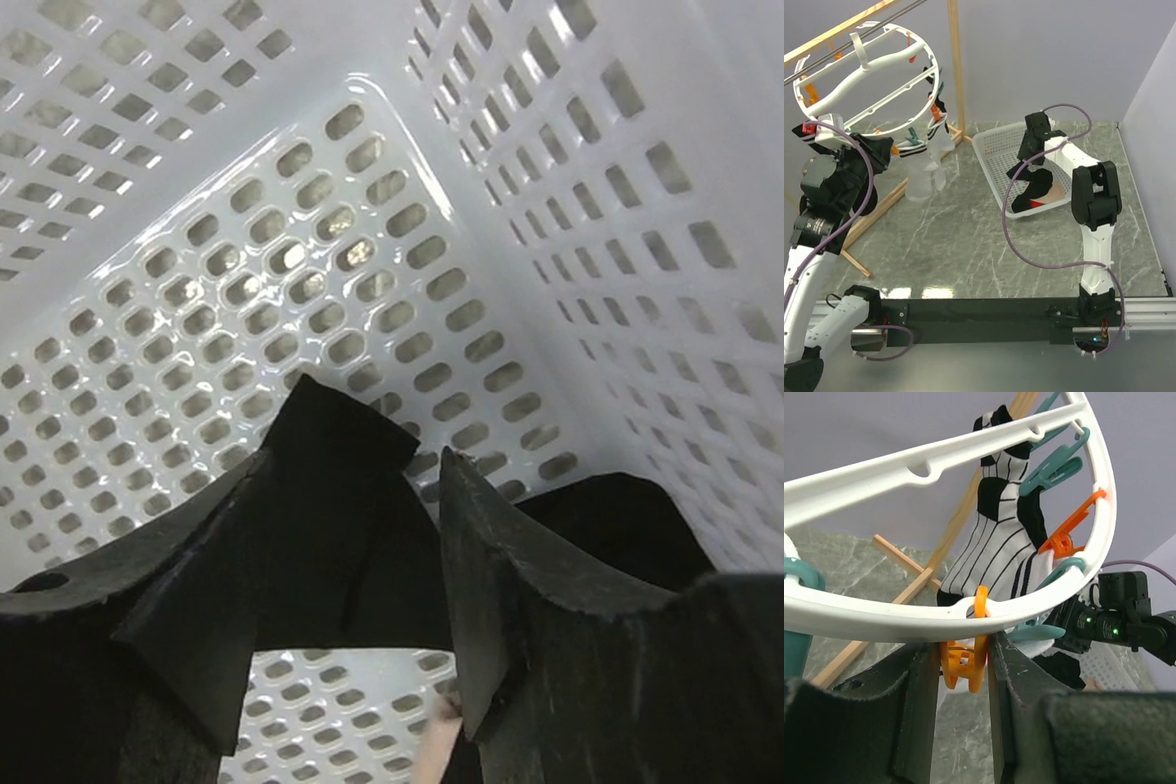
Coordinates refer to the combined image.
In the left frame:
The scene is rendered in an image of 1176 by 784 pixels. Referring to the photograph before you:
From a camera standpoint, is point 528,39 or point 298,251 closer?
point 528,39

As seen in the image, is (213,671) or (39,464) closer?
(213,671)

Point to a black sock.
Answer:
(348, 522)

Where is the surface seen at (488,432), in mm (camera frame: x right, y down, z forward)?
(25, 11, 172)

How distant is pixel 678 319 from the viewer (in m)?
0.095

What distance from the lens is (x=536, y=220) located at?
127 millimetres

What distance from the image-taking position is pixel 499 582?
77mm

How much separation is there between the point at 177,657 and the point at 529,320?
0.113 metres

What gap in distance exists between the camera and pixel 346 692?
0.203m

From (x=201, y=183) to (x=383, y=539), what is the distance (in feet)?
0.349

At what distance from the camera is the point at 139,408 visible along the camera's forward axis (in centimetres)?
18.8

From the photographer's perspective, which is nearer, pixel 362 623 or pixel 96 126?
pixel 96 126

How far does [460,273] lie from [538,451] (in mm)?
51

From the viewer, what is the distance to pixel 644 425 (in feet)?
0.472

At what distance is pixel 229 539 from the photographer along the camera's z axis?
0.105 m

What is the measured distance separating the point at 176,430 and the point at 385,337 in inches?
2.74

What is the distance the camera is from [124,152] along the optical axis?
14.6cm

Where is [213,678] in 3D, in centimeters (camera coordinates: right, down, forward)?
(-2.7, 4.3, 9.6)
